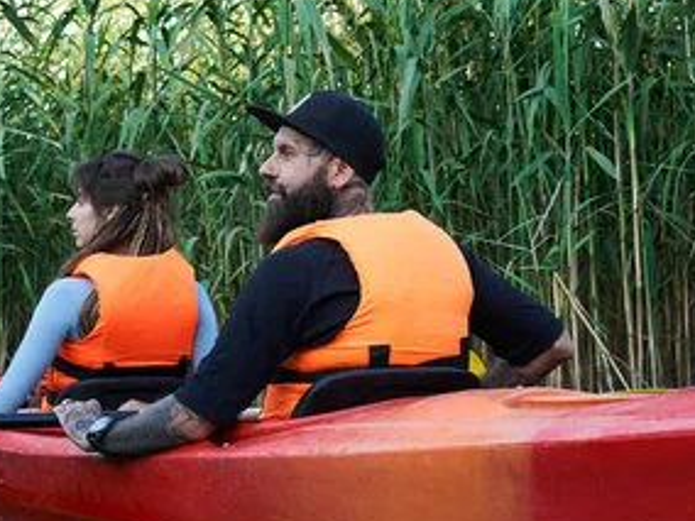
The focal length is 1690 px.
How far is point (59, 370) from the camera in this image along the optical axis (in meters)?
4.65

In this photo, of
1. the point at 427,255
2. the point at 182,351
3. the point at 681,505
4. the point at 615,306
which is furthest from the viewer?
the point at 615,306

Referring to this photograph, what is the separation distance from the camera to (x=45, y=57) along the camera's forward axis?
631cm

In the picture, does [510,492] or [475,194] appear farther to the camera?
[475,194]

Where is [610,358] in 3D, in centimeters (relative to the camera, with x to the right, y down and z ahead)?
(77, 29, 505)

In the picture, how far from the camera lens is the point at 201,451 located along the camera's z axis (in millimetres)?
3796

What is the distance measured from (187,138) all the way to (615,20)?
1746mm

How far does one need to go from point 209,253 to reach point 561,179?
4.35 ft

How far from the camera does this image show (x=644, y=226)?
5093 mm

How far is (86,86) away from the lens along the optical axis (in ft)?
20.0

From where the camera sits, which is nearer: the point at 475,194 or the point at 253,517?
the point at 253,517

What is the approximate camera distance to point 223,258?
562 centimetres

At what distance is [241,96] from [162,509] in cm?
193

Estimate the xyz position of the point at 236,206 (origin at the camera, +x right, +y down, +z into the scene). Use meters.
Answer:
(-0.38, -0.18, 5.75)

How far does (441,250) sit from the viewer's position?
370 centimetres

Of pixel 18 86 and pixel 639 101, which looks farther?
pixel 18 86

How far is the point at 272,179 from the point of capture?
3.81m

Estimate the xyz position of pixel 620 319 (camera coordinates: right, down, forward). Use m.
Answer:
(0.88, 0.19, 5.53)

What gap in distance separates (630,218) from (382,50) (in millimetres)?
950

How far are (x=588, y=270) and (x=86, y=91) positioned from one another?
76.9 inches

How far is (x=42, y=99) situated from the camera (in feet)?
22.4

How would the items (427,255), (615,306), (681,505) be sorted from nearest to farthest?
1. (681,505)
2. (427,255)
3. (615,306)

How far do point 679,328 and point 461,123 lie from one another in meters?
0.94
